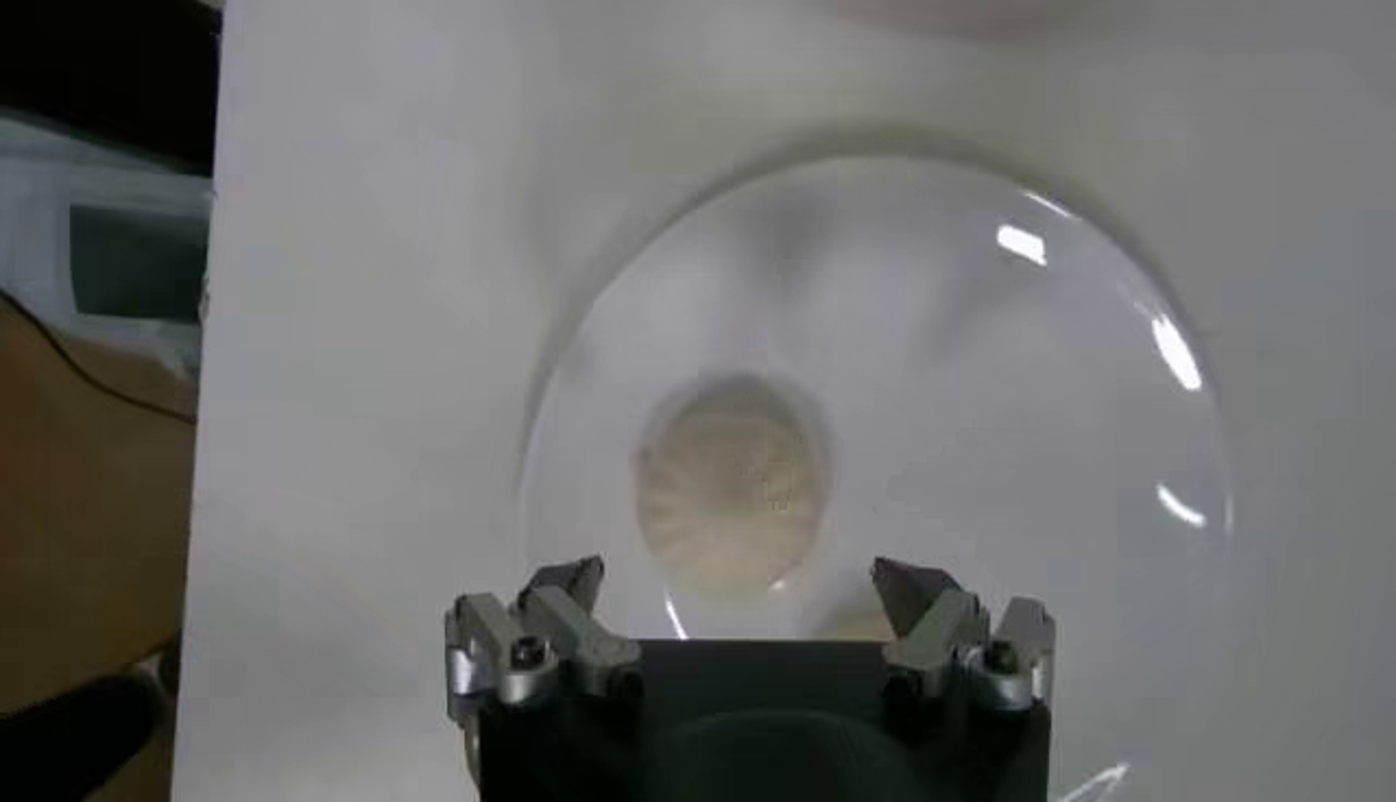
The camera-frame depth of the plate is 12.8in.
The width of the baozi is 3.3in.
